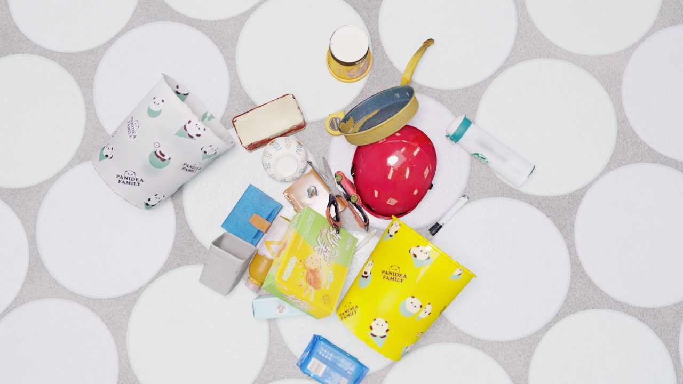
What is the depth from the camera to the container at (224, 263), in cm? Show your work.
Opposite edges: (238, 237), (210, 289)
Physical size across the view: about 14.0 cm
Size in the image = sqrt((238 - 210)^2 + (289 - 237)^2) = 59 px
Focal length: about 490 px
Distance from the camera = focal length * physical size / size in the image = 490 * 14.0 / 59 = 116.3 cm
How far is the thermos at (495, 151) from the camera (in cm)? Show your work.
Opposite edges: (450, 123), (527, 179)
Physical size across the view: about 23.3 cm
Size in the image = sqrt((527 - 450)^2 + (179 - 123)^2) = 95 px
Distance from the camera = focal length * physical size / size in the image = 490 * 23.3 / 95 = 120.2 cm
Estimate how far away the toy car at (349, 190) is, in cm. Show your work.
Opposite edges: (337, 170), (358, 207)
Physical size across the view: about 10.0 cm
Size in the image = sqrt((358 - 337)^2 + (207 - 170)^2) = 43 px
Distance from the camera = focal length * physical size / size in the image = 490 * 10.0 / 43 = 114.0 cm
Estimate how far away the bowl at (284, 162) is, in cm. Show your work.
Opposite edges: (261, 159), (308, 159)
Physical size across the view: about 11.2 cm
Size in the image = 308 - 261 = 47 px
Distance from the camera = focal length * physical size / size in the image = 490 * 11.2 / 47 = 116.8 cm
